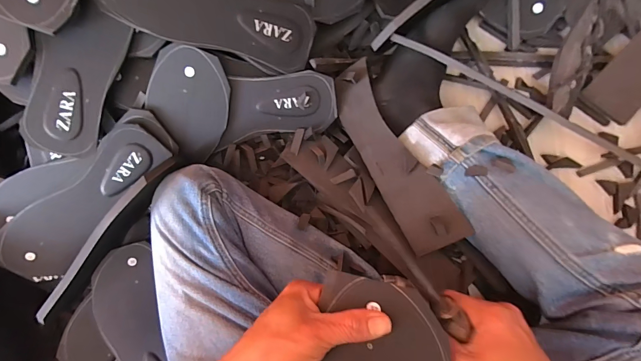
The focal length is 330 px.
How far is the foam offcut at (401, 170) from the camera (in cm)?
41.3
